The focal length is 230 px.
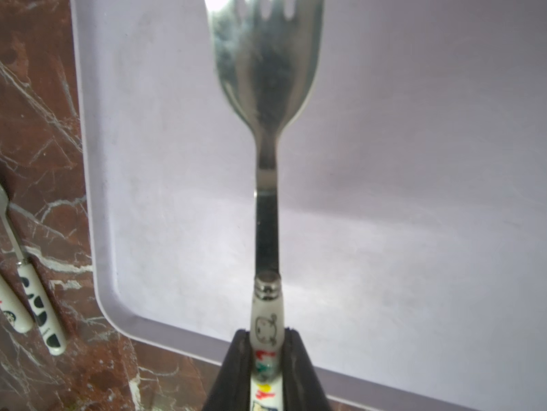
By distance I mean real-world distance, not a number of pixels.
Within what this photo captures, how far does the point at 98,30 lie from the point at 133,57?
2.9cm

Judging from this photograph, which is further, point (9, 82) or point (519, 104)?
point (9, 82)

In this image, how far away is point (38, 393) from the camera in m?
0.25

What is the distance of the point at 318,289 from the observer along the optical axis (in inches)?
6.18

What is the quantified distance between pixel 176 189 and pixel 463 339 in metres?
0.21

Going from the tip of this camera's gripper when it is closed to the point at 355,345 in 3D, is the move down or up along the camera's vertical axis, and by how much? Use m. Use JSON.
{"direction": "down", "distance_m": 0.039}

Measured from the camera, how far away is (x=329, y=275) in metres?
0.15

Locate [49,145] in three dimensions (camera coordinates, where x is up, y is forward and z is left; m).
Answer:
(0.044, 0.178, 0.179)

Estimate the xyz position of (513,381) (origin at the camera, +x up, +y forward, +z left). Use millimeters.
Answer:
(-102, 147, -149)

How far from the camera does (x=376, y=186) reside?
137mm

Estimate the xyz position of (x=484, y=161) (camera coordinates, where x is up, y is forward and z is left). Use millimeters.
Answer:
(22, 125, -111)

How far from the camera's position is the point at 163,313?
0.612ft

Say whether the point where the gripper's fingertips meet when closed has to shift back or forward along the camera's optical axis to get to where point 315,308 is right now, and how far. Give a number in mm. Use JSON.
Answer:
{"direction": "forward", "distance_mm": 65}

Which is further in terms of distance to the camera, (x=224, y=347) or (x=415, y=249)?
(x=224, y=347)

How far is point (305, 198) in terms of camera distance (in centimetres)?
14.5

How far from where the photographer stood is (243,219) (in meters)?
0.15

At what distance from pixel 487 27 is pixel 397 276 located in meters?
0.13

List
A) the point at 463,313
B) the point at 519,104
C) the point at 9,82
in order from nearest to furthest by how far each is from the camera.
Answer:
the point at 519,104 → the point at 463,313 → the point at 9,82

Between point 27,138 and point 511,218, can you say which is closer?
point 511,218

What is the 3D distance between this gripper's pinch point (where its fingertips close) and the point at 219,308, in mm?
91

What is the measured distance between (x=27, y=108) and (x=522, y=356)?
1.236 feet

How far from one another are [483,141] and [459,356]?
12.4 centimetres

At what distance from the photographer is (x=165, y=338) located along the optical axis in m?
0.18

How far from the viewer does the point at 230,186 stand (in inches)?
5.98

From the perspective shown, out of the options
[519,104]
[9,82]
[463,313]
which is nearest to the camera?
[519,104]

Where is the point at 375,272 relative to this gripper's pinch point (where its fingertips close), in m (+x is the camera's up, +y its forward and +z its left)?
(0.012, 0.052, -0.067)
